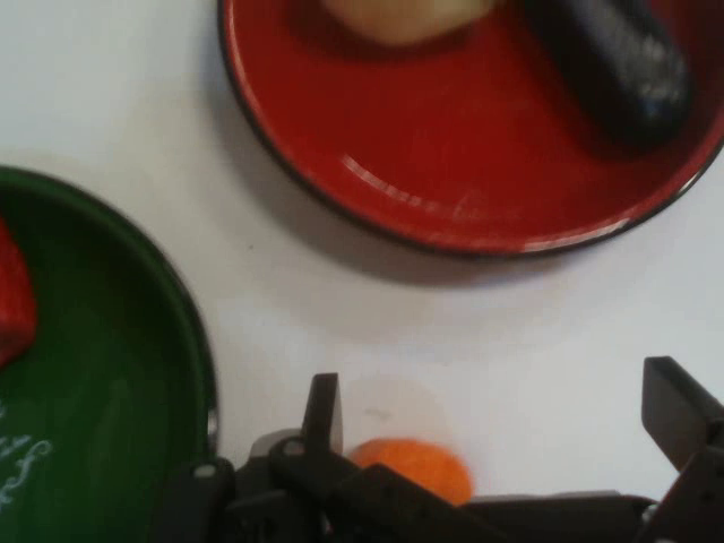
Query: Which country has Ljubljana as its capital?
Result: Ljubljana is the capital of Slovenia.
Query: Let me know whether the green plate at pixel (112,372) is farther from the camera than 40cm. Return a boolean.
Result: false
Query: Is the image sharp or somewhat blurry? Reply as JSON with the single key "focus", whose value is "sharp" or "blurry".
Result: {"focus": "blurry"}
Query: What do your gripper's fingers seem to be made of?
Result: They seem to be made of dark plastic or metal.
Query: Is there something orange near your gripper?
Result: Yes, there is.
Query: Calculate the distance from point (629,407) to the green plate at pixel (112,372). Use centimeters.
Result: ~22.4cm
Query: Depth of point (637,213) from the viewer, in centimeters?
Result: ~29.1cm
